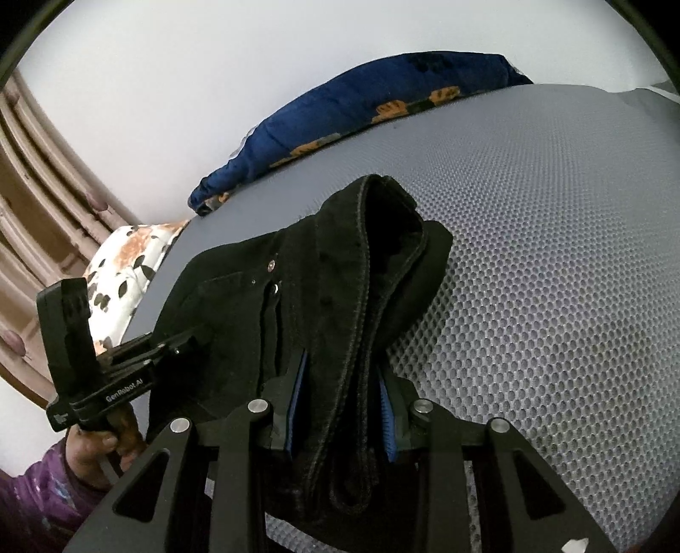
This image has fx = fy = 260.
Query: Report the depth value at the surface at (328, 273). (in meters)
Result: 0.111 m
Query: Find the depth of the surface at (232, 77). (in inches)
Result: 17.0 in
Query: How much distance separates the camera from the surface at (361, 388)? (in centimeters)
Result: 8.6 cm
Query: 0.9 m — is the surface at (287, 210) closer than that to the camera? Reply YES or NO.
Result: YES
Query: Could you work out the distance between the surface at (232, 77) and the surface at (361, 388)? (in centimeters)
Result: 67.9 cm
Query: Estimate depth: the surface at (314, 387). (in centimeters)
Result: 9.0 cm
